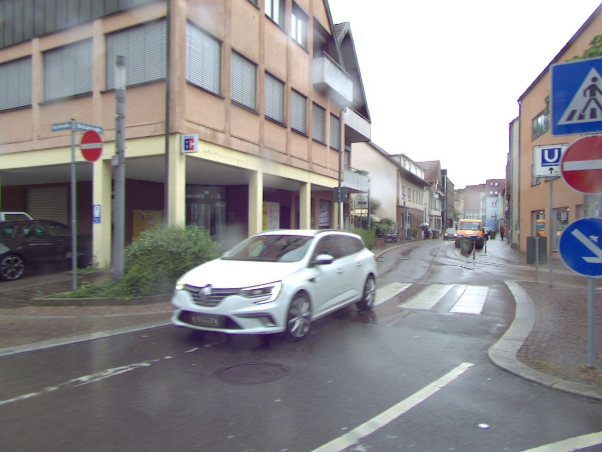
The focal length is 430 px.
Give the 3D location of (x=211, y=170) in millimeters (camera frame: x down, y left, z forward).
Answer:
(-1851, 3145, 14993)

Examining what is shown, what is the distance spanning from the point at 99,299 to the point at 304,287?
419 cm

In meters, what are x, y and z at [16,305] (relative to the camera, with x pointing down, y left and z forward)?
(1.35, 5.06, 7.50)

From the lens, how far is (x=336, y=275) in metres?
6.89

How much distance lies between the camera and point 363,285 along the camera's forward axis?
8.03 m

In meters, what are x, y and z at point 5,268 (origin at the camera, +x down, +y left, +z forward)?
(1.02, 7.37, 10.46)

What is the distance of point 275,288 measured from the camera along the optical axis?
5601mm

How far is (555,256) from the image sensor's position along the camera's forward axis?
4729 millimetres

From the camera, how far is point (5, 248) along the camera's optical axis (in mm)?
10312

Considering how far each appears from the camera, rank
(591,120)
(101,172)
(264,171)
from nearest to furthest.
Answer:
(591,120) < (101,172) < (264,171)

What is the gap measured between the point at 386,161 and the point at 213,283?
42.3m

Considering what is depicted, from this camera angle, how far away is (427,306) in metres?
8.05

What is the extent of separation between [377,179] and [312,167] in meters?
29.3

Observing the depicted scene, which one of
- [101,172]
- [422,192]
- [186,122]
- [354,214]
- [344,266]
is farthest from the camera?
[422,192]

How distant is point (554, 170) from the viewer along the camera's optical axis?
15.5 ft

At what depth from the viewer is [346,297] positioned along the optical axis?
7316 millimetres

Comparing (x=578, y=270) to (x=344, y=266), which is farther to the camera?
(x=344, y=266)

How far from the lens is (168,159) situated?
10.7 m

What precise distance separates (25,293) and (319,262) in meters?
6.46

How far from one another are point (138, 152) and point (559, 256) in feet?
32.0

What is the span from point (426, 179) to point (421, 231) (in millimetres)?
13372

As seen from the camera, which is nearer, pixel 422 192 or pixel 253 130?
pixel 253 130

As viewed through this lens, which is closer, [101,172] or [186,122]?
[186,122]
